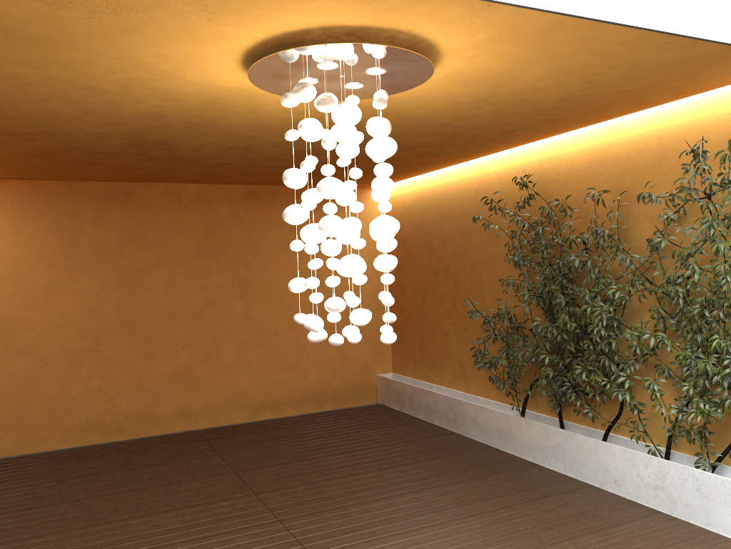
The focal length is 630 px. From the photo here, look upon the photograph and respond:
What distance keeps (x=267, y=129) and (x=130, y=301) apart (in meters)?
3.49

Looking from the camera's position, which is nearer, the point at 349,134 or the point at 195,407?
the point at 349,134

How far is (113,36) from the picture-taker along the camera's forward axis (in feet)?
9.59

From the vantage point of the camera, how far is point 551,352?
18.0 feet

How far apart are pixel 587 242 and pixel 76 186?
552 centimetres

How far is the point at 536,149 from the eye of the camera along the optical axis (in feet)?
19.9

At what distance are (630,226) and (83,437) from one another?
6.14 m

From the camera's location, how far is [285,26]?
289 cm

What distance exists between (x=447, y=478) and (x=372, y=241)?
157 inches

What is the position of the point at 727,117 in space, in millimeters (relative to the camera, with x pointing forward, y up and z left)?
(4351, 1077, -2485)

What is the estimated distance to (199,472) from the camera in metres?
6.03

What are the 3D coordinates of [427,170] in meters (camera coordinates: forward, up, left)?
(7.42, 1.22, -0.72)

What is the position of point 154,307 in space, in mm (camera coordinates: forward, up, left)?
(7532, -386, 2510)

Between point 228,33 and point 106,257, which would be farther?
point 106,257

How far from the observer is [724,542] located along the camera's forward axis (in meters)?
4.12

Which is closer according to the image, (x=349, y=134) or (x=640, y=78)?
(x=349, y=134)

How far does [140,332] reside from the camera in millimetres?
7461

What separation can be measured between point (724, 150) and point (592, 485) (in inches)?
112

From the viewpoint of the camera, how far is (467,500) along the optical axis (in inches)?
198

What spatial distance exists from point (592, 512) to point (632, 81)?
3.06 metres

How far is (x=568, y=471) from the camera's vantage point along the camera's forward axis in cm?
551

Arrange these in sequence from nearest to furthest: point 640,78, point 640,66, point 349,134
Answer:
point 349,134, point 640,66, point 640,78

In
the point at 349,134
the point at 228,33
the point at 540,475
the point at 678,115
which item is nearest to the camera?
the point at 228,33
